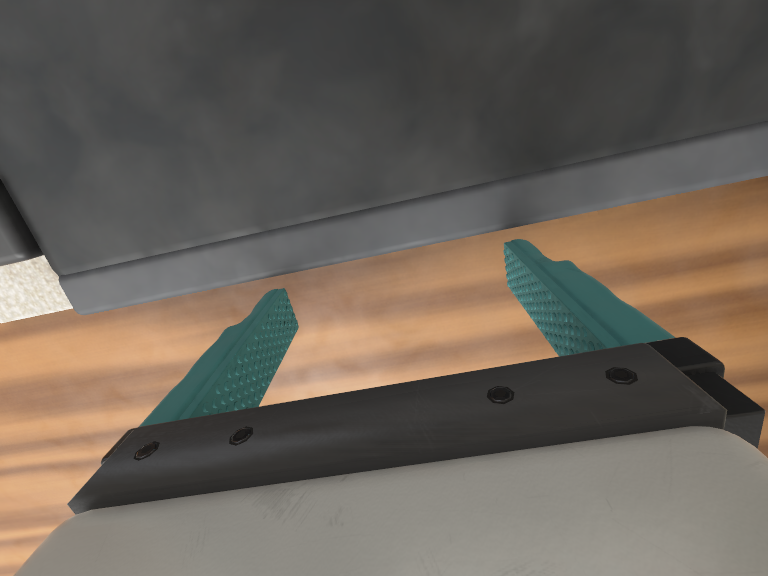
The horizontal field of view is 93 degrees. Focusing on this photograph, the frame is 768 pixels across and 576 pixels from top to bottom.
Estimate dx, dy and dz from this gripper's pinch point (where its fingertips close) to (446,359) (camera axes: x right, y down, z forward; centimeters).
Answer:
(3.8, 5.1, 7.1)

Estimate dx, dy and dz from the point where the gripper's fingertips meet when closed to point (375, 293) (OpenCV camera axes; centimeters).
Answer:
(-1.1, 0.4, 5.5)

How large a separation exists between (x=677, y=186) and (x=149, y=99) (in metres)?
0.242

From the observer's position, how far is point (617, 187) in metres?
0.168

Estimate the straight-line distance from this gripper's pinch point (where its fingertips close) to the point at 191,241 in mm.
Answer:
107

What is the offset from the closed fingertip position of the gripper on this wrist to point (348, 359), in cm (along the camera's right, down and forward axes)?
(-3.1, 5.1, 7.4)

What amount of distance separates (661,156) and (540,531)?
7.17 inches

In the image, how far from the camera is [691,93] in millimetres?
155

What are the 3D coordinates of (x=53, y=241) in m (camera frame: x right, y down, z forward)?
(-0.171, -0.024, 0.189)

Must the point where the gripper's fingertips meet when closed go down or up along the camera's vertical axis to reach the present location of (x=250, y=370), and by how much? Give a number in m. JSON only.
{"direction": "down", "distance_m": 0.032}

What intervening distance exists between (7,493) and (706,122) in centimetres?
56.0

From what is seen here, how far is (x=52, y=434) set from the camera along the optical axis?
0.295m

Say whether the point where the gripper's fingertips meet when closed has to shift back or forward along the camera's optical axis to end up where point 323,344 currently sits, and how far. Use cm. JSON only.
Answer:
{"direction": "forward", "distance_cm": 7.0}

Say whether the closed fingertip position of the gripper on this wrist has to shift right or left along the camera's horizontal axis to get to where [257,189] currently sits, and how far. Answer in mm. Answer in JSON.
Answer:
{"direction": "left", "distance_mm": 67}

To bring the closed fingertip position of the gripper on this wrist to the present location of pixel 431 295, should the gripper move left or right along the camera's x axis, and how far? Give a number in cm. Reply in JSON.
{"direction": "right", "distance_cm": 2.5}

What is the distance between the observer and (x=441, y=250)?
0.749 feet

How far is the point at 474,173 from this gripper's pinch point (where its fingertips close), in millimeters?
66

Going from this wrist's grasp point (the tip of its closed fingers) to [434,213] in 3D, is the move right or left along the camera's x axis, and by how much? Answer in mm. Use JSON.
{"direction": "right", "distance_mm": 19}

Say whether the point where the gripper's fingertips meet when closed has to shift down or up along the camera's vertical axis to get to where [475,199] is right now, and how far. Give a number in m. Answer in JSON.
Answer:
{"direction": "up", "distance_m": 0.041}

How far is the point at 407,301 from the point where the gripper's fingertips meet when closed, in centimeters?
5.8
